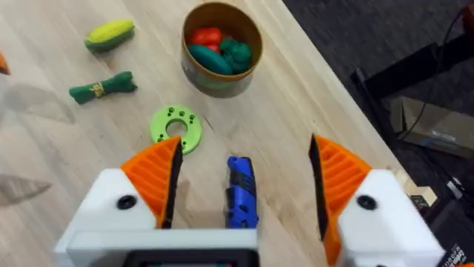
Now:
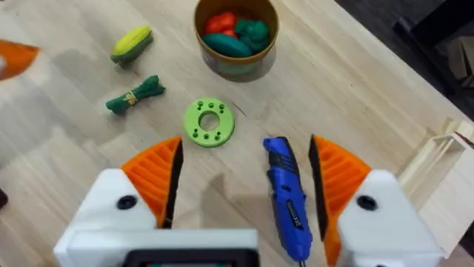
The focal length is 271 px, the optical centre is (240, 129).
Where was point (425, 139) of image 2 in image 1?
hidden
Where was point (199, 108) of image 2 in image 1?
[169, 114]
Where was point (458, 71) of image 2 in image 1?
[396, 125]
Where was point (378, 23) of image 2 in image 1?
[339, 68]
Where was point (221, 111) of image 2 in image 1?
[191, 122]
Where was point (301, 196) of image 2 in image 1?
[255, 219]
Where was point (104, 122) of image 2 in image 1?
[62, 108]
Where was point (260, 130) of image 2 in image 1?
[225, 147]
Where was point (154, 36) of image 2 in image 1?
[135, 32]
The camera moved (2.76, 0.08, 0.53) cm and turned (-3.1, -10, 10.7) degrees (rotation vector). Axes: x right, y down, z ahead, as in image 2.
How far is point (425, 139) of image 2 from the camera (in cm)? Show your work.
Match in image 1: hidden, so can't triangulate
Depth by eye ~ 52.5 cm
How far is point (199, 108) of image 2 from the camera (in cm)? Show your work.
Match in image 1: (169, 114)
Lens distortion: small
Without the rotation = (169, 114) rotated by (3.1, 10, -10.7) degrees = (215, 109)
Shift in x = 215 - 199 = 16 px
Pixels from centre = 215 - 240 = -25 px
Depth = (focal length * move right - pixels from centre * move ahead) / shift = (271 * 2.76 - (-25) * 0.53) / 16 = (747.96 - (-13.25)) / 16 = 761.21 / 16 = 47.6 cm
